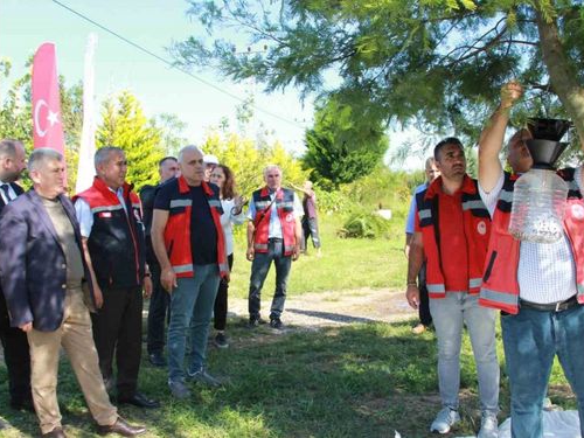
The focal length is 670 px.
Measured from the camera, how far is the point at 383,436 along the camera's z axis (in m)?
4.44

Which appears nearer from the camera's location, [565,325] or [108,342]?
[565,325]

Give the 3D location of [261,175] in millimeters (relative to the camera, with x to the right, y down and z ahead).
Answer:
(-959, -1339, 20787)

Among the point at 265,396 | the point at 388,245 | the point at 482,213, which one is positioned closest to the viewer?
the point at 482,213

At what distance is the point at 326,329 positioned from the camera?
822 centimetres

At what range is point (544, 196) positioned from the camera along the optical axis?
336 cm

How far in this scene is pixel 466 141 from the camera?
420cm

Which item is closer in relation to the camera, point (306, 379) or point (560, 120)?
point (560, 120)

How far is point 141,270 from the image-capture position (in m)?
5.27

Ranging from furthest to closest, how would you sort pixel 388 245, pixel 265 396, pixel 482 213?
pixel 388 245 → pixel 265 396 → pixel 482 213

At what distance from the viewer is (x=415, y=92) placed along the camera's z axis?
3.35m

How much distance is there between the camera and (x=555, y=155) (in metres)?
3.41

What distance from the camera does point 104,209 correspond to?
503 centimetres

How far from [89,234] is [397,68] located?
8.80 ft

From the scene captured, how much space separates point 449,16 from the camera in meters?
2.96

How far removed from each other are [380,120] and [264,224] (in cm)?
475

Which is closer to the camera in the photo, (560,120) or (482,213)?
(560,120)

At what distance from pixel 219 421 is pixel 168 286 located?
1146 mm

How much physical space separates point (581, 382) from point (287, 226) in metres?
5.10

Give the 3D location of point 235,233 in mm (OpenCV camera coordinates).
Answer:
(-1676, 415, 19853)

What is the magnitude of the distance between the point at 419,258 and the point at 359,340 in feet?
9.37

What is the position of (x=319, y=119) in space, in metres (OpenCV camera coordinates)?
(0.16, -0.59, 4.00)

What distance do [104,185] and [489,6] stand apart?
349 cm
